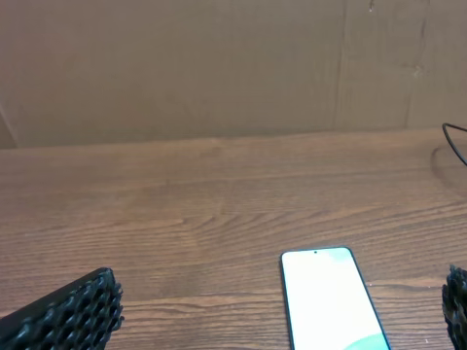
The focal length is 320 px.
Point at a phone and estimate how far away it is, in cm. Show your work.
Position in the image: (334, 322)
Opposite edges: (286, 305), (370, 297)
Span in pixels = sqrt((370 - 286)**2 + (305 - 297)**2) = 84 px
Physical span ~ 7.5 cm
Distance from the camera = focal length * physical span / span in pixels = 320 * 7.5 / 84 = 28.6 cm
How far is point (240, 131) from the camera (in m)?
0.63
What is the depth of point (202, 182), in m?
0.47
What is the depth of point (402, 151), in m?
0.55
